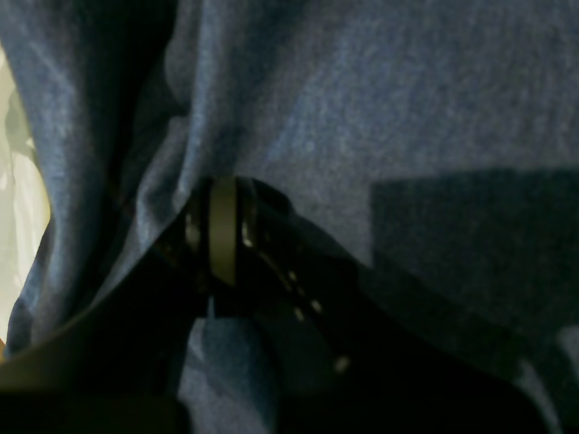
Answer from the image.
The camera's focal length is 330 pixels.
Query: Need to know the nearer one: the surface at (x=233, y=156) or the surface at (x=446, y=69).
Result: The surface at (x=446, y=69)
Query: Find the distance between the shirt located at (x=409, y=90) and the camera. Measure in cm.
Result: About 8.2 cm
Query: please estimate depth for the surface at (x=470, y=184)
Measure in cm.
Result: About 7.6 cm
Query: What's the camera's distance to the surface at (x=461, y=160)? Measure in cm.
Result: About 7.6 cm
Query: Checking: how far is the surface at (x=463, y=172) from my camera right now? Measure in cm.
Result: About 7.6 cm
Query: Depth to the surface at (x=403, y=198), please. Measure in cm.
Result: About 8.2 cm
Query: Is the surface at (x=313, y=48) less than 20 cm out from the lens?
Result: Yep
